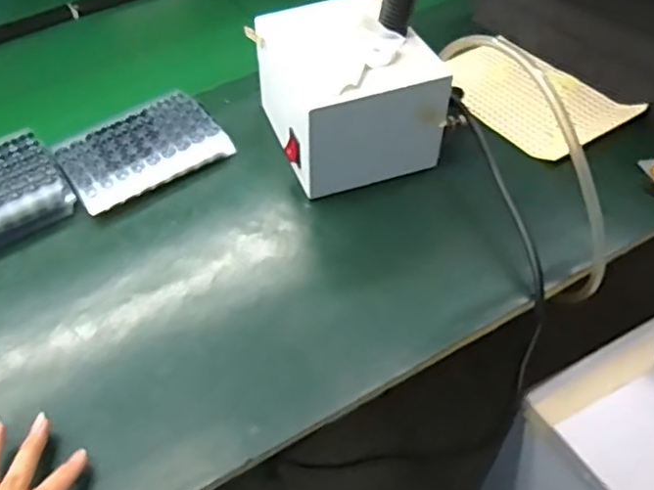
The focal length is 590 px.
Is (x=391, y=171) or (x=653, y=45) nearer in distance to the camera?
(x=391, y=171)

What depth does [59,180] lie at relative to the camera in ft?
1.712

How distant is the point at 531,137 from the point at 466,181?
0.275 ft

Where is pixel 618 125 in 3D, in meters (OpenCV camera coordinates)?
(0.265, -0.113, 0.592)

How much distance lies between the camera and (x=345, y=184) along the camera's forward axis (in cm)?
53.8

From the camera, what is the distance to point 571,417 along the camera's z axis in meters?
0.558

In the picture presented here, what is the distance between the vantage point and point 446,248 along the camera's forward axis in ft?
1.742

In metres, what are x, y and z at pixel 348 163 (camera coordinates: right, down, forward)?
(0.015, -0.072, 0.519)

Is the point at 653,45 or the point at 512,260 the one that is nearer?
the point at 512,260

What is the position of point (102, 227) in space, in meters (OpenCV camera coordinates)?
(-0.207, -0.017, 0.519)

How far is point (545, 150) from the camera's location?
0.589 m

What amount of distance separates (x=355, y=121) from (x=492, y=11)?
12.65 inches

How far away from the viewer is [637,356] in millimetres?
592

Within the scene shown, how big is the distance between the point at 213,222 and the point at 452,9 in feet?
1.453

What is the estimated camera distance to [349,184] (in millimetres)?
540

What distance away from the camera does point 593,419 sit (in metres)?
0.556

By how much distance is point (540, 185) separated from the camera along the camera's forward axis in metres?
0.581

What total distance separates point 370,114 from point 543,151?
0.194 meters

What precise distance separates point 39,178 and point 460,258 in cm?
38.4

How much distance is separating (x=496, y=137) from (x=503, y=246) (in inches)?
4.89
